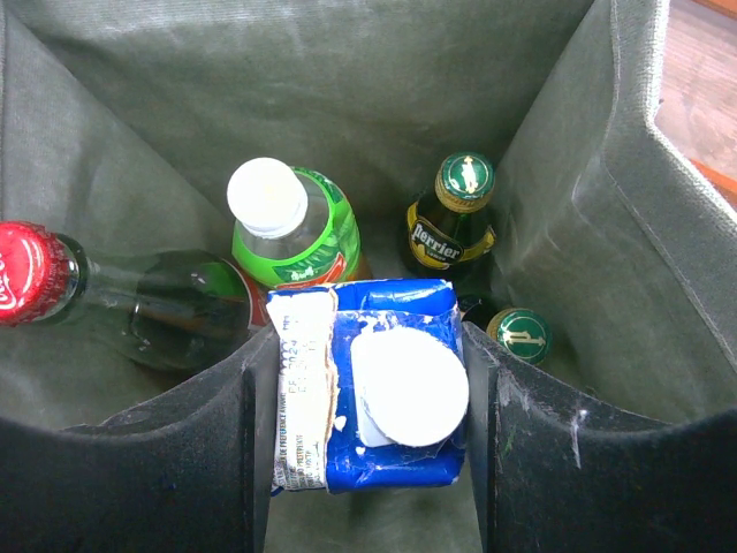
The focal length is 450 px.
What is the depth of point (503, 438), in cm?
9.0
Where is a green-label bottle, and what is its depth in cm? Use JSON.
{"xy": [288, 225], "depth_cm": 18.9}
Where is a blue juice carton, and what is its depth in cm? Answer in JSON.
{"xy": [371, 392], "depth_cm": 11.9}
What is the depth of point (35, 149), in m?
0.152
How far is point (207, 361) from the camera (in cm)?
22.0
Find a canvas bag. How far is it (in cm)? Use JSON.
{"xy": [288, 69], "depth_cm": 20.1}
